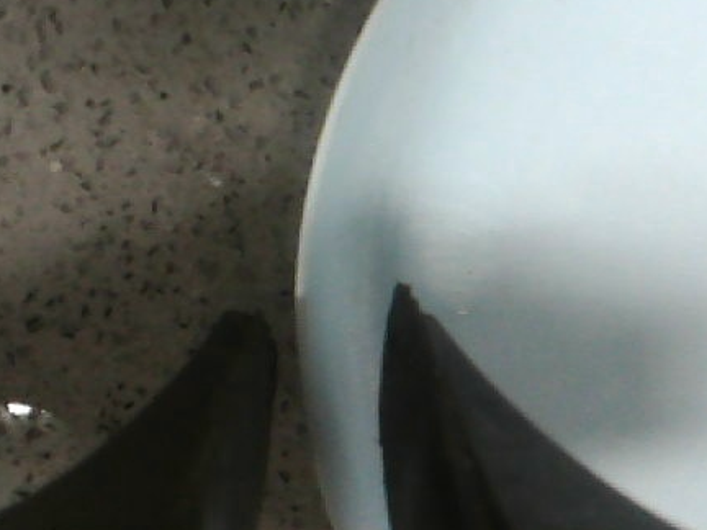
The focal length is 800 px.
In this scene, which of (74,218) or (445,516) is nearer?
(445,516)

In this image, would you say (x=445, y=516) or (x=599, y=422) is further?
(x=599, y=422)

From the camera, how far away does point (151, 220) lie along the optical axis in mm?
133

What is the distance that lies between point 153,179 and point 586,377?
81 mm

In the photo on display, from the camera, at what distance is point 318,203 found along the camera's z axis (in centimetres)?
12.8

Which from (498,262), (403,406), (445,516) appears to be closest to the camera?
(445,516)

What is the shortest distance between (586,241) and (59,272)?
8.9cm

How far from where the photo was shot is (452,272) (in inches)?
5.44

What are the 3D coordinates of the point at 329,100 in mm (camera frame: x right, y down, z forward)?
(-4, -28, 133)

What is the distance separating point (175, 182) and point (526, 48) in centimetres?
6.3

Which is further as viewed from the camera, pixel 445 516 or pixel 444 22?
pixel 444 22

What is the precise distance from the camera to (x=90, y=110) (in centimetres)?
13.0

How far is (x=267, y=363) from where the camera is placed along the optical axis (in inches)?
4.93

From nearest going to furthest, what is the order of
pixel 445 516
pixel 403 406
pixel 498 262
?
pixel 445 516
pixel 403 406
pixel 498 262

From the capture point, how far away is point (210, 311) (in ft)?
0.44

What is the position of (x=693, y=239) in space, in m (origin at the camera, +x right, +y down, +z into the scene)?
(0.058, -0.005, 0.141)

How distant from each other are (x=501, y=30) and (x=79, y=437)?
3.84 inches

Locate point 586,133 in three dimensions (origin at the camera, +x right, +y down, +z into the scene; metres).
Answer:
(0.040, -0.023, 0.138)

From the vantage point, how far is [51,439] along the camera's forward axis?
13.5cm

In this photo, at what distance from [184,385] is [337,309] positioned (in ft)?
0.13

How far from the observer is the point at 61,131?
0.13 m

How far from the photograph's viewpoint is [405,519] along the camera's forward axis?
111 millimetres

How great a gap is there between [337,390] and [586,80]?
0.220 feet
